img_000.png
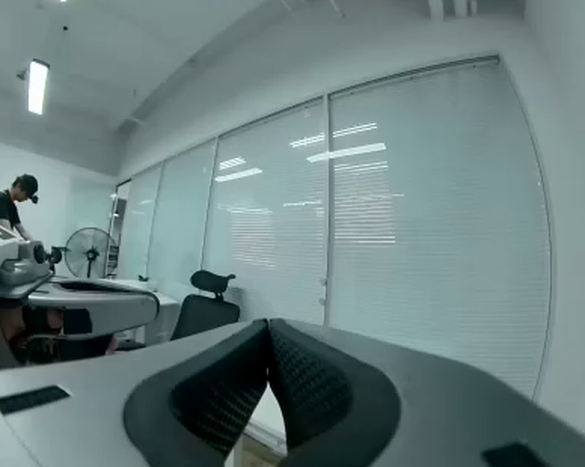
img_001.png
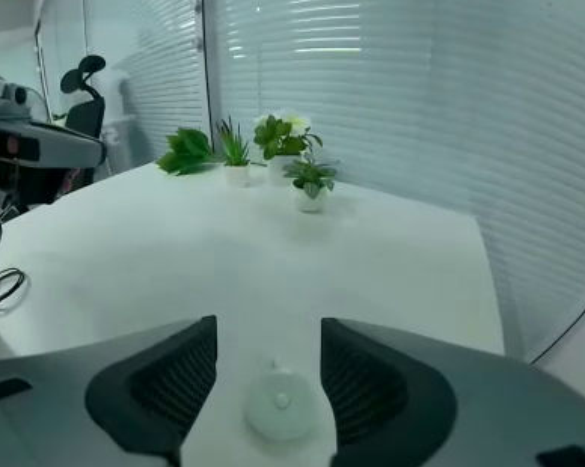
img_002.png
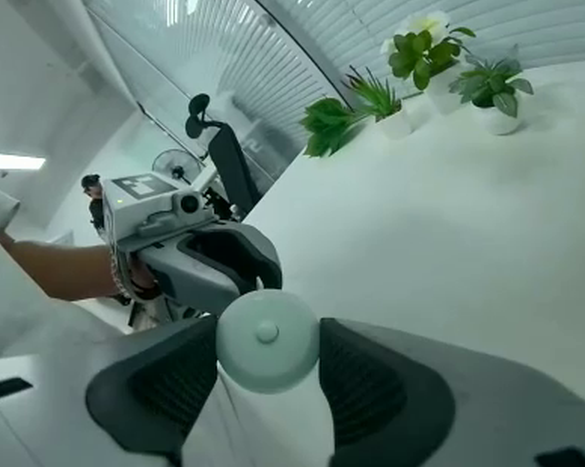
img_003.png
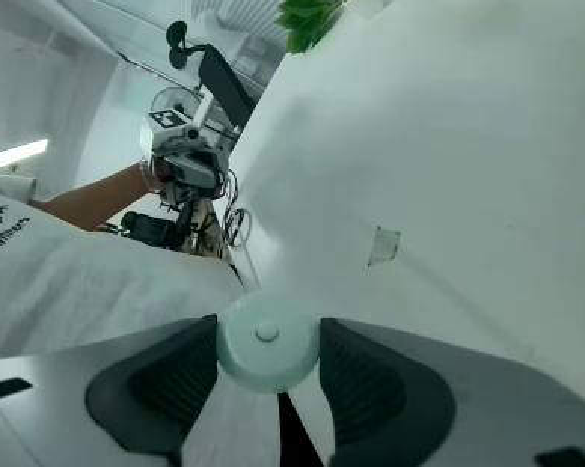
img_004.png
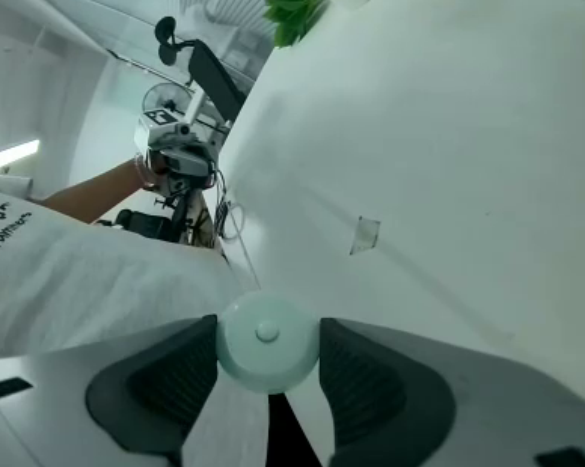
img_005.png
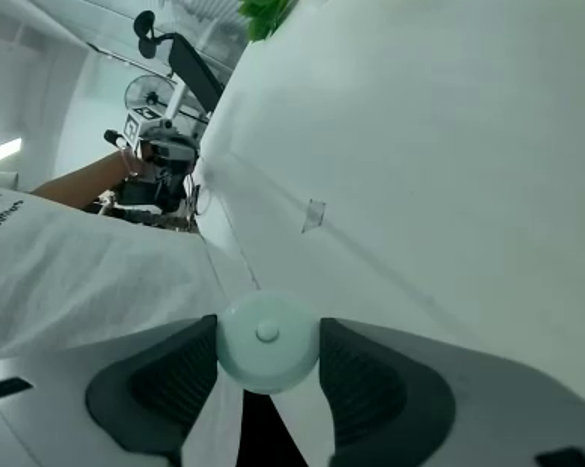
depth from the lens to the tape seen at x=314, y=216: 0.20 metres
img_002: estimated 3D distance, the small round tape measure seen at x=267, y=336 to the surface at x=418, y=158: 0.30 metres
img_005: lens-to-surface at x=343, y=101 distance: 0.20 metres
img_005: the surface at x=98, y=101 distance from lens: 2.73 metres
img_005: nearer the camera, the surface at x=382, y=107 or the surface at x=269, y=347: The surface at x=269, y=347
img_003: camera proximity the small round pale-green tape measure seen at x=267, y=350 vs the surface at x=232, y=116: The small round pale-green tape measure seen at x=267, y=350
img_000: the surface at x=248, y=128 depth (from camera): 1.83 metres
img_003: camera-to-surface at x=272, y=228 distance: 0.31 metres
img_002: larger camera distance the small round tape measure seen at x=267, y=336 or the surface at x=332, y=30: The surface at x=332, y=30
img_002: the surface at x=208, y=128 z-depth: 1.09 metres
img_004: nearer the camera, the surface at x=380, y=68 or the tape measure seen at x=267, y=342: The tape measure seen at x=267, y=342
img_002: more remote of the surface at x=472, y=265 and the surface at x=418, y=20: The surface at x=418, y=20
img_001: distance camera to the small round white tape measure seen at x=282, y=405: 0.15 metres
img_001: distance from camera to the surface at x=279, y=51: 0.42 metres
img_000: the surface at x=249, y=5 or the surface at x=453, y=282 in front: The surface at x=453, y=282
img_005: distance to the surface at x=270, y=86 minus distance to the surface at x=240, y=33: -0.49 metres
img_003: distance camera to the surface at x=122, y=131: 3.15 metres
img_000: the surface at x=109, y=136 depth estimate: 3.38 metres
